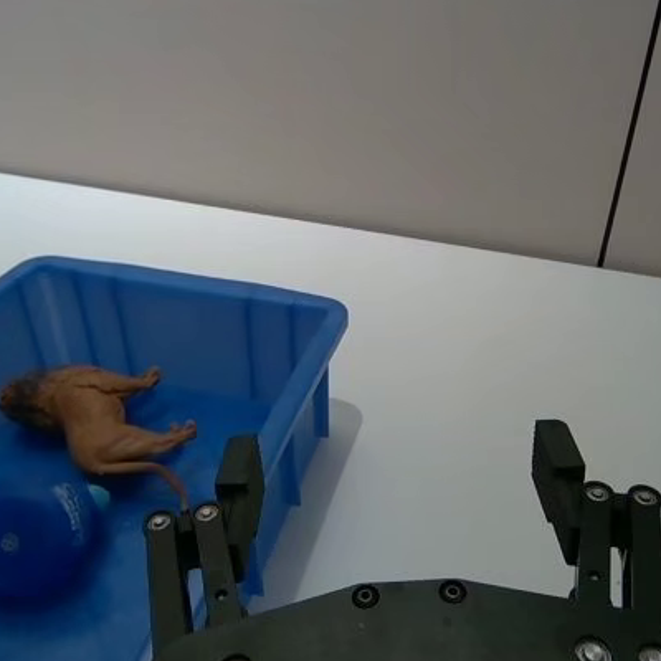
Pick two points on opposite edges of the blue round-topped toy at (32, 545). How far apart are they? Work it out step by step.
Physical size ≈ 4.4 cm
Edges: (32, 480), (32, 597)
Size in the image = 597 - 480 = 117 px
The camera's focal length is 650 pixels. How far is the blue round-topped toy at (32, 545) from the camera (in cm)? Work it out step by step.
Distance from the camera = focal length × physical size / size in the image = 650 × 4.4 / 117 = 24.4 cm
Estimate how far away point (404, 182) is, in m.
0.533
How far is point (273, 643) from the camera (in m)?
0.104
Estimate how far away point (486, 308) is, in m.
0.453
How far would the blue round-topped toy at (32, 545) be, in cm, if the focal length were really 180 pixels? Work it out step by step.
Distance from the camera = focal length × physical size / size in the image = 180 × 4.4 / 117 = 6.8 cm
